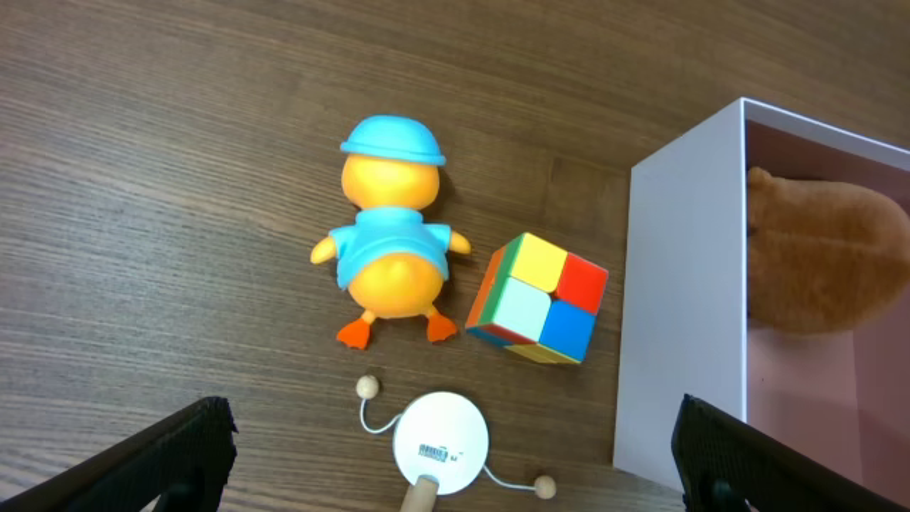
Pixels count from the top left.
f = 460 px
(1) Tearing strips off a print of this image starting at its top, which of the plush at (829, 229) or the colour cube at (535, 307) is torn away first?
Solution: The plush.
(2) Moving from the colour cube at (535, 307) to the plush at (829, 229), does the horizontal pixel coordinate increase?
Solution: Yes.
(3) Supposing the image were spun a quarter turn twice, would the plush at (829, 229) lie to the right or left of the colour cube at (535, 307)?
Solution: Left.
